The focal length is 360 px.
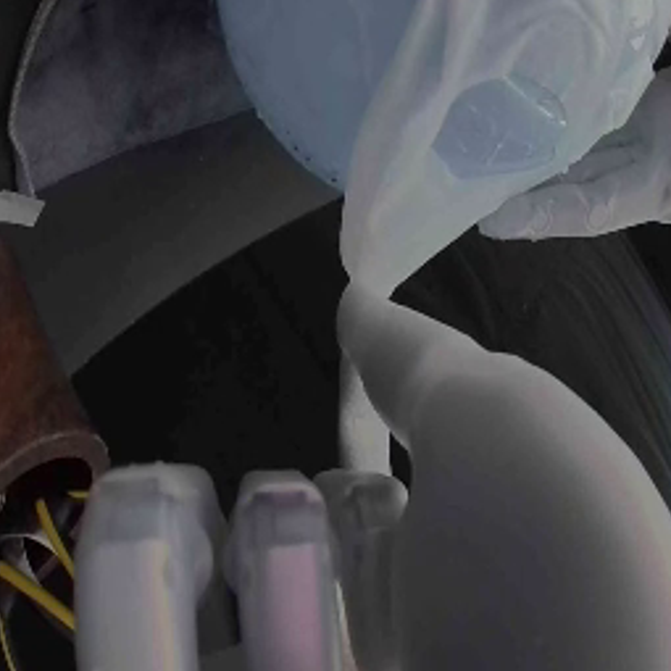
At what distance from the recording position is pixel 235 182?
270 millimetres

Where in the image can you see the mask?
(519, 46)

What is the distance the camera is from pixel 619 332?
4.216ft

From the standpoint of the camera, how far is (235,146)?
0.802ft

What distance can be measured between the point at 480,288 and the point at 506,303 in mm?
105

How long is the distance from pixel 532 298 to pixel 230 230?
3.533 ft

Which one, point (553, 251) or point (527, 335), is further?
point (553, 251)

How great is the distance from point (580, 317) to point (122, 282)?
1.439 meters

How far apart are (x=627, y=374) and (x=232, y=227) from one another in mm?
1604

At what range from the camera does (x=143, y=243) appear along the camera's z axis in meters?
0.237

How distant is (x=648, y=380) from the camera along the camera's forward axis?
1261 millimetres

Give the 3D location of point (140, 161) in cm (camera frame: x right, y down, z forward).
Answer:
(-11.5, -8.4, 19.3)

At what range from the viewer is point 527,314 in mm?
1038

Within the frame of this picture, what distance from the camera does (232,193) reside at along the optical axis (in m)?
0.276

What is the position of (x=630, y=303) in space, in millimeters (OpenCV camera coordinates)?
(1529, -222, 1467)

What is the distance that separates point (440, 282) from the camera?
93.6cm

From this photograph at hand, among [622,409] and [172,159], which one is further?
[622,409]

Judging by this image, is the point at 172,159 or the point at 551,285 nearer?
the point at 172,159
